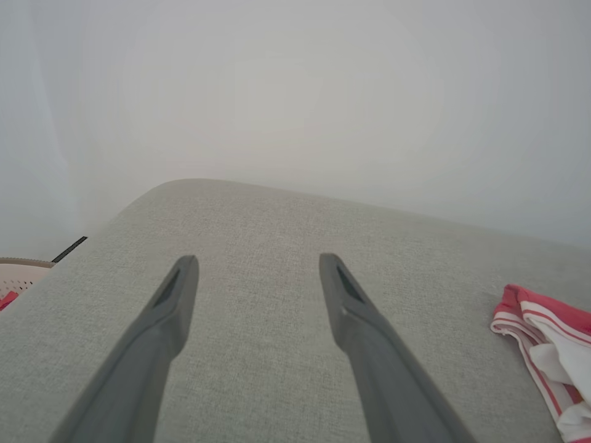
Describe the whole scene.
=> Two dark gripper fingers reach in from the bottom over a grey, fabric-like surface with a plain pale wall behind it. A red and white cloth lies at the right edge. At the left edge, part of a light-coloured container with something red inside is visible, with a thin dark stick-like object beside it.
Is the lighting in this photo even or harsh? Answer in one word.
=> Even
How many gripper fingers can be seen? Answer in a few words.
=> Two gripper fingers
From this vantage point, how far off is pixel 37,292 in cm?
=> 25
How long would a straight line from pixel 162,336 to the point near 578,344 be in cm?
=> 31
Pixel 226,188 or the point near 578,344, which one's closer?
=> point near 578,344
